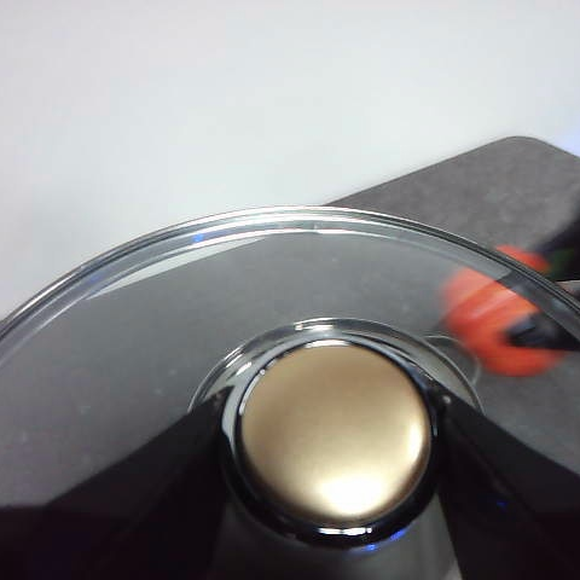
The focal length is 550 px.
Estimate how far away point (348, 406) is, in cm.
10.6
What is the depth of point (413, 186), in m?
1.007
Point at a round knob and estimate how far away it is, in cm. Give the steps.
Location: (335, 423)
Edge pixels: (239, 430), (429, 439)
Apparent size = sqrt((429 - 239)^2 + (439 - 430)^2) = 190 px
Actual size: about 3.5 cm
Depth = focal length * actual size / apparent size = 550 * 3.5 / 190 = 10.1 cm
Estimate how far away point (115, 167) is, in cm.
70.3
